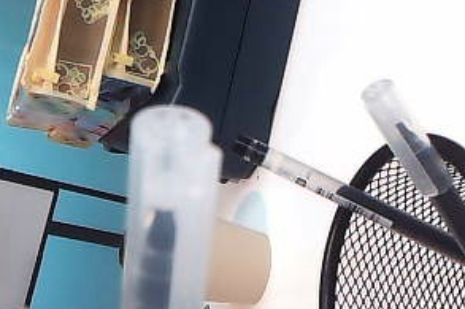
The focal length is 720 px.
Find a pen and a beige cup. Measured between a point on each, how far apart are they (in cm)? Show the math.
Pen: at (175, 157), depth: about 8.3 cm
Beige cup: at (242, 252), depth: about 51.9 cm
Difference across the image: about 12.5 cm
Depth difference = 51.9 - 8.3 = 43.6 cm
Total distance = sqrt(difference across the image^2 + depth difference^2) = sqrt(12.5^2 + 43.6^2) = 45.4 cm
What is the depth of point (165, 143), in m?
0.08
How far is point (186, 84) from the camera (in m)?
0.57
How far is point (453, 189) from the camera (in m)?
0.20
